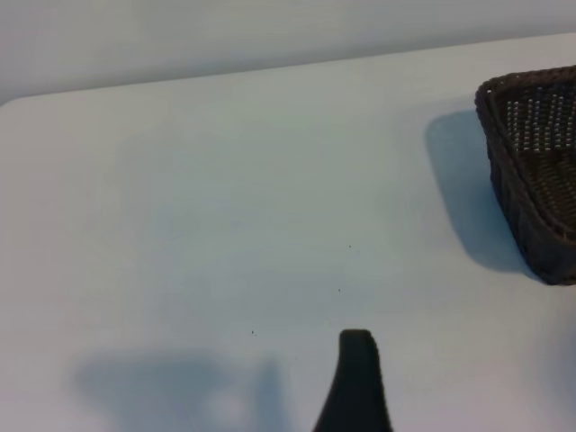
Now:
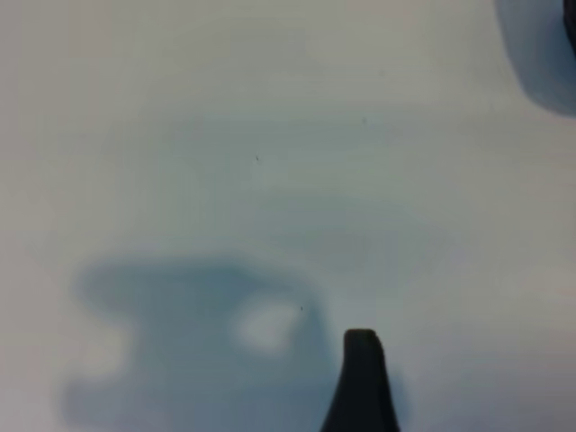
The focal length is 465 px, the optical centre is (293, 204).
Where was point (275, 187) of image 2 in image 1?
[269, 338]
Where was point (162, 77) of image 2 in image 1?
[171, 248]
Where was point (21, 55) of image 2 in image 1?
[55, 239]
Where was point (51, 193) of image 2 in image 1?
[87, 360]
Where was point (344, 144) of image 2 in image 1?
[321, 294]
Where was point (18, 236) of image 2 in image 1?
[61, 402]
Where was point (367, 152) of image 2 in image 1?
[340, 300]
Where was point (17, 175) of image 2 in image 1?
[58, 347]
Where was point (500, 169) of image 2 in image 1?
[447, 306]
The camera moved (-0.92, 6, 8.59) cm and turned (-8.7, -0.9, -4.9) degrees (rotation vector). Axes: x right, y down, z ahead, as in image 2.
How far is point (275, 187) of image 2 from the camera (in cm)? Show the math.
Match in image 1: (269, 338)
Lens distortion: small
With the camera's turn undone = (269, 338) rotated by (8.7, 0.9, 4.9) degrees = (269, 262)
Shift in y = 262 - 187 = 75 px
Pixels from centre = 262 - 204 = 58 px
Depth = (focal length × move down - pixels from centre × move ahead) / shift = (465 × 6 - 58 × 8.59) / 75 = (2790 - 498.22) / 75 = 2291.78 / 75 = 30.6 cm
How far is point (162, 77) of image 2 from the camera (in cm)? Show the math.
Match in image 1: (171, 248)
Lens distortion: small
With the camera's turn undone = (171, 248) rotated by (8.7, 0.9, 4.9) degrees = (179, 167)
Shift in y = 167 - 77 = 90 px
Pixels from centre = 167 - 204 = -37 px
Depth = (focal length × move down - pixels from centre × move ahead) / shift = (465 × 6 - (-37) × 8.59) / 90 = (2790 - (-317.83)) / 90 = 3107.83 / 90 = 34.5 cm
